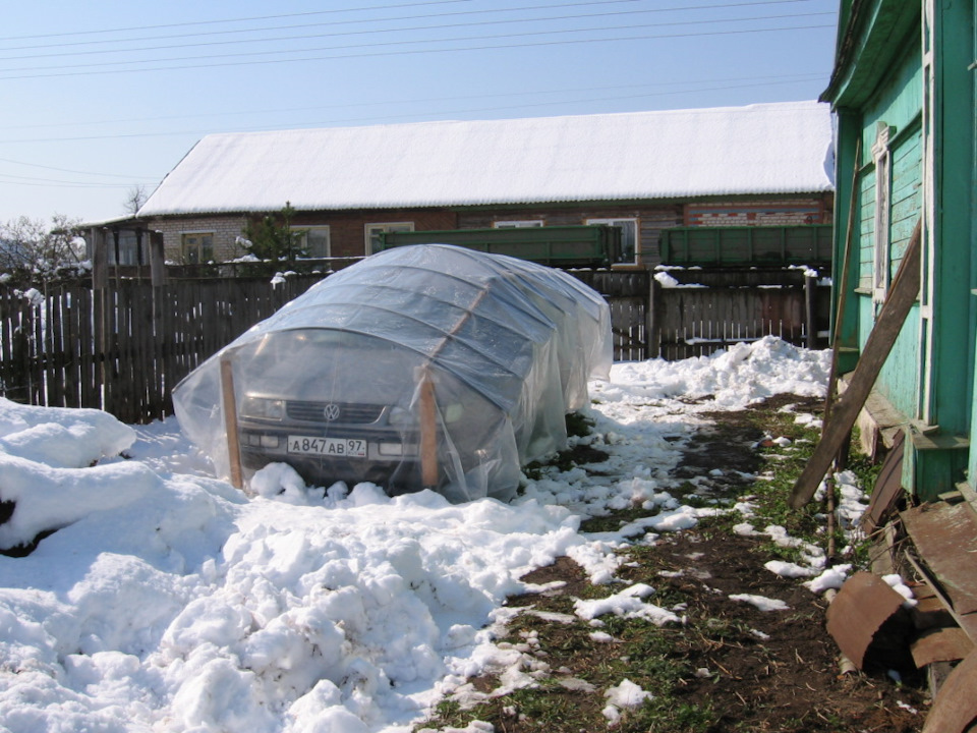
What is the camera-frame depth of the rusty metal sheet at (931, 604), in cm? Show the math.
Edge pixels: (925, 583), (925, 630)
True size across the view ≈ 19.2 cm
Size in the image = 630 - 583 = 47 px
Focal length ≈ 860 px
Depth = focal length * true size / size in the image = 860 * 19.2 / 47 = 351.3 cm
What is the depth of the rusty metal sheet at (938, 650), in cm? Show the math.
Edge pixels: (911, 654), (971, 642)
True size across the view ≈ 23.8 cm
Size in the image = sqrt((971 - 911)^2 + (654 - 642)^2) = 61 px
Depth = focal length * true size / size in the image = 860 * 23.8 / 61 = 335.5 cm
